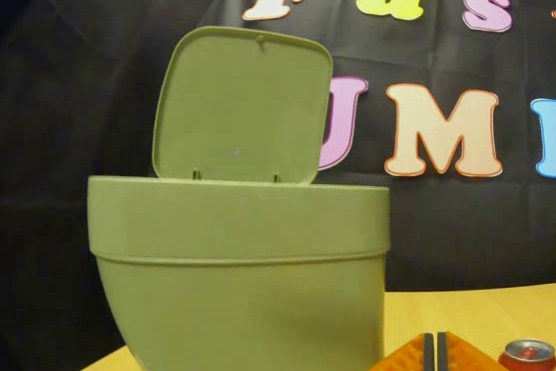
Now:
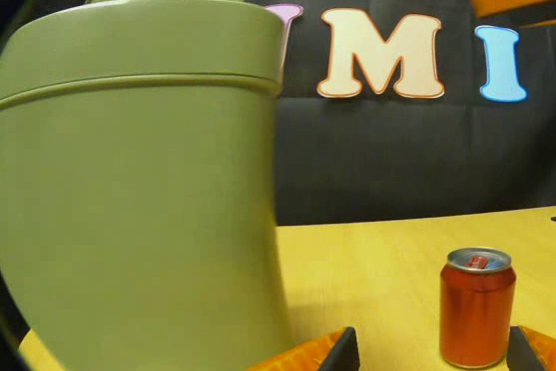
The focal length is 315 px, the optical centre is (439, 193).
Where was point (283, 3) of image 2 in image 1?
[349, 76]
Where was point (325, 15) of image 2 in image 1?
[390, 91]
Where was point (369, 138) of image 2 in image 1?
[432, 213]
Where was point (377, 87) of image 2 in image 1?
[440, 166]
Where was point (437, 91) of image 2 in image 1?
[496, 169]
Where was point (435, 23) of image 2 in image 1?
[493, 99]
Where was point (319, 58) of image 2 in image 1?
[385, 134]
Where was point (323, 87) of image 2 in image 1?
[390, 166]
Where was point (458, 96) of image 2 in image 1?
[515, 173]
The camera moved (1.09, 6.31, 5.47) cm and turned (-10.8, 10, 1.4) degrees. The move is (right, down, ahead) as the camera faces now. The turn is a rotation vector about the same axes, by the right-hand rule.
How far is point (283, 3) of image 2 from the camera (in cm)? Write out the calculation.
Match in image 1: (349, 76)
Lens distortion: too large to triangulate
Depth by eye ≈ 60.8 cm
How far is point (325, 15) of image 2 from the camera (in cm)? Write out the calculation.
Match in image 1: (390, 91)
Lens distortion: too large to triangulate
Depth by eye ≈ 66.4 cm
